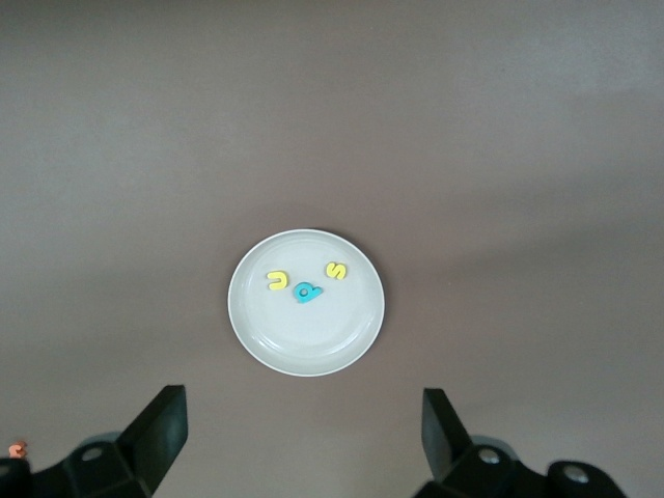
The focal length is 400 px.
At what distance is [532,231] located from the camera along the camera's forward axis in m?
0.51

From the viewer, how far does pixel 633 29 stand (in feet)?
1.48

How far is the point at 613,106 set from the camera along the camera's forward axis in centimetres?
47.0

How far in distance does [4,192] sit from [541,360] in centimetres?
73.5

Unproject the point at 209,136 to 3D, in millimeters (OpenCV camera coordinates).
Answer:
(-151, -138, 483)

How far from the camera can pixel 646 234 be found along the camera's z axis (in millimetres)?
505

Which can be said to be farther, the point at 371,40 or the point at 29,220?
the point at 29,220

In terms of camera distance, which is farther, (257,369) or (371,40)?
(257,369)

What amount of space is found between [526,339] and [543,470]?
0.21 meters

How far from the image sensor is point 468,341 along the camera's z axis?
1.774ft

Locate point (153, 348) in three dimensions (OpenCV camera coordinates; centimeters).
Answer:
(-25.0, 13.4, 54.9)

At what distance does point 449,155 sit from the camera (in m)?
0.48

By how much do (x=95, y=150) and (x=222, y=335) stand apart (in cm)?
28.2

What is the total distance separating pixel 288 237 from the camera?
49.9 centimetres

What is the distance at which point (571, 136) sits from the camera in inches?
18.84

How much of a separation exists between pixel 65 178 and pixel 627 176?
2.281 feet

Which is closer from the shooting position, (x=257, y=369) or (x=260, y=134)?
(x=260, y=134)

